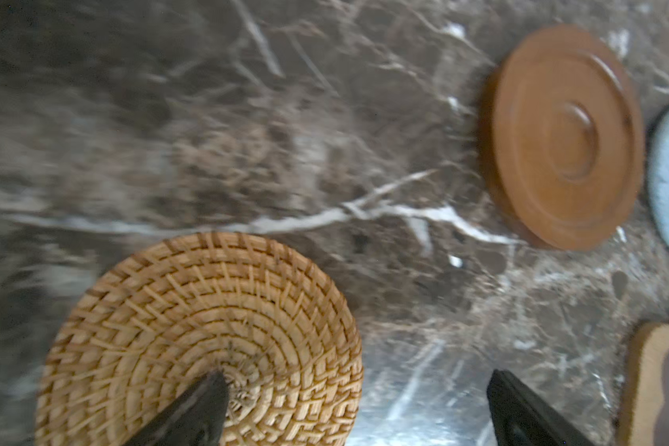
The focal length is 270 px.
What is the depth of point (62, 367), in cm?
8.2
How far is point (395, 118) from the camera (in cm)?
12.2
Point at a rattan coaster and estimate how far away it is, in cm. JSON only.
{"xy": [210, 301], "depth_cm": 9.3}
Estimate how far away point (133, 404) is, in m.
0.088
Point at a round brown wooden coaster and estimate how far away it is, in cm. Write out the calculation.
Location: (561, 131)
Edge pixels: (561, 25), (561, 249)
Span in pixels = 249 − 25 = 224 px
Physical span ≈ 10.9 cm
Depth = focal length × physical span / span in pixels = 270 × 10.9 / 224 = 13.1 cm
